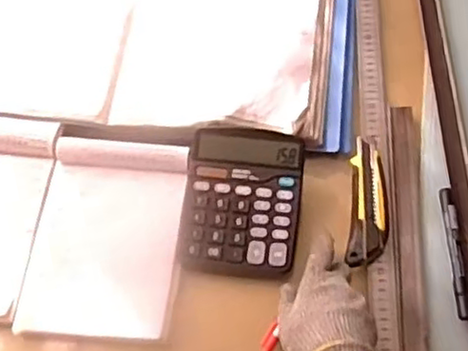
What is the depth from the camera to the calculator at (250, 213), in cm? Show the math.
Edge pixels: (242, 129), (242, 277)
True size across the view ≈ 15.0 cm
Apparent size = 277 - 129 = 148 px
Focal length ≈ 660 px
Distance from the camera = focal length × true size / apparent size = 660 × 15.0 / 148 = 66.9 cm
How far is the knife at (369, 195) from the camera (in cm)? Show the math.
Edge pixels: (369, 142), (363, 267)
True size across the view ≈ 12.9 cm
Apparent size = √((369 - 363)² + (267 - 142)²) = 125 px
Distance from the camera = focal length × true size / apparent size = 660 × 12.9 / 125 = 68.1 cm
